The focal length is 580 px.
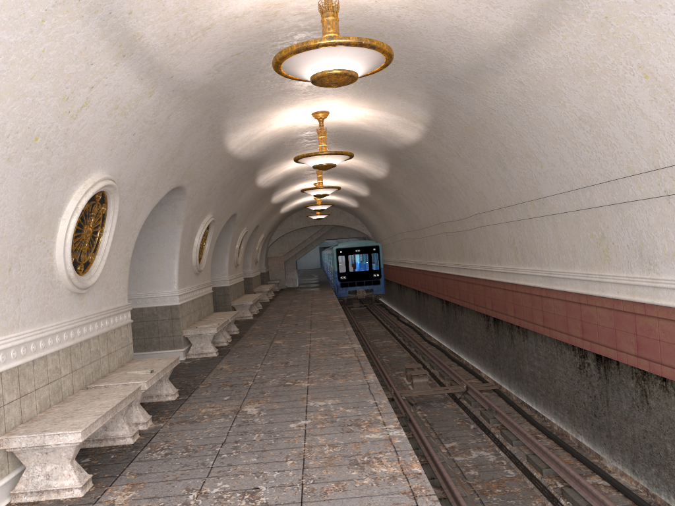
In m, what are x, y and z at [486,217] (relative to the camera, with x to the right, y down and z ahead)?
(2.56, -0.62, 10.06)

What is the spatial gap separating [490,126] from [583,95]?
7.16 feet

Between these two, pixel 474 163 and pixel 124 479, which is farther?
pixel 474 163

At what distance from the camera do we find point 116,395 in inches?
215

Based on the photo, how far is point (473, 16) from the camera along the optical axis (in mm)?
5280

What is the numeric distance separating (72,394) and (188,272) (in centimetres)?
560

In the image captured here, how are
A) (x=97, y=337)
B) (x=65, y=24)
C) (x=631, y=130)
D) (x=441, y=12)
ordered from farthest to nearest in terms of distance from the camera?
1. (x=97, y=337)
2. (x=441, y=12)
3. (x=631, y=130)
4. (x=65, y=24)

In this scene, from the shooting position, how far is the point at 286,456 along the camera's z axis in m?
4.91

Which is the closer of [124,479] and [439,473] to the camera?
[124,479]

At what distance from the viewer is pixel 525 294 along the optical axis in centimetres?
887

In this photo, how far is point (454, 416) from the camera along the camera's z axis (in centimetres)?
958

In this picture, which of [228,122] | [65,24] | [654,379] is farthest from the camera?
[228,122]

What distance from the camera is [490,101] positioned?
6.84 m

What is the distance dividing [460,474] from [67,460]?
15.1 feet

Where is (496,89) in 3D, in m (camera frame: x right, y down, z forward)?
(1.76, -1.82, 6.48)

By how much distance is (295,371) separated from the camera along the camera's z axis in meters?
8.45

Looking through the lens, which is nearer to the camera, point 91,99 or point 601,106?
point 91,99

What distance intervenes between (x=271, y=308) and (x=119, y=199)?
1308 cm

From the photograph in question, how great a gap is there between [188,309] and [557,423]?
665 cm

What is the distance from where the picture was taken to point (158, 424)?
6206mm

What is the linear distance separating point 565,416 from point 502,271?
8.67ft

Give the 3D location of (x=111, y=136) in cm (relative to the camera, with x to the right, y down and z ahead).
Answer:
(-215, -111, 556)

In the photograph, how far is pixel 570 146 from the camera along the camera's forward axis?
614 centimetres
